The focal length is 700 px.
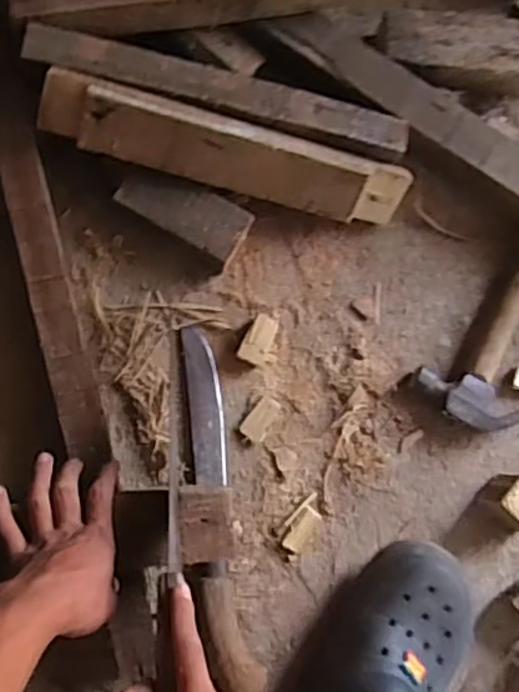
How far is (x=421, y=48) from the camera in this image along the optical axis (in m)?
0.758

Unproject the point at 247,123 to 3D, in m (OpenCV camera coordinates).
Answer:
(-0.012, -0.211, 0.677)

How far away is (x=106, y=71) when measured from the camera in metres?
0.660

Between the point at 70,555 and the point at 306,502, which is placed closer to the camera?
the point at 70,555

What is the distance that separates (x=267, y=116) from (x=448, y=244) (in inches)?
9.74

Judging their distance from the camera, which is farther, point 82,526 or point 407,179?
point 407,179

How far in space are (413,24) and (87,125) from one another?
1.200ft

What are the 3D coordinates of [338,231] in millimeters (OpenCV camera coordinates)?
(83, -121, 759)

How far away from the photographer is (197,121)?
657 millimetres

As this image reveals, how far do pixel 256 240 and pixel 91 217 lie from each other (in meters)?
0.171

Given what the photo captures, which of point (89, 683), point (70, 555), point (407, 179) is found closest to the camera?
point (70, 555)

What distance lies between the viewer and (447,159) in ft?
2.439

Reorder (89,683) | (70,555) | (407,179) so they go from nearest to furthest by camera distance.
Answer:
(70,555) → (89,683) → (407,179)

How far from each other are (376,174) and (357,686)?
1.567 ft

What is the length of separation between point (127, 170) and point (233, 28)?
0.623ft

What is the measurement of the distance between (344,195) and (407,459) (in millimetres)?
276

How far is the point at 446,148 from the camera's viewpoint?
740 mm

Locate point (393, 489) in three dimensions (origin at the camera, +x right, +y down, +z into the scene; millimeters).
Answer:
(137, 148, 727)

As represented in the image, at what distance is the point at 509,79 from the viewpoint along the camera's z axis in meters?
0.765

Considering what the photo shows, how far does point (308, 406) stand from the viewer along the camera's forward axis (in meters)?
0.723

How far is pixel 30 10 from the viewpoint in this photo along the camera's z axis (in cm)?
63.2

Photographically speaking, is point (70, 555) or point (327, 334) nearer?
point (70, 555)

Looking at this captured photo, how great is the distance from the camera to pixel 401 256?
771 mm
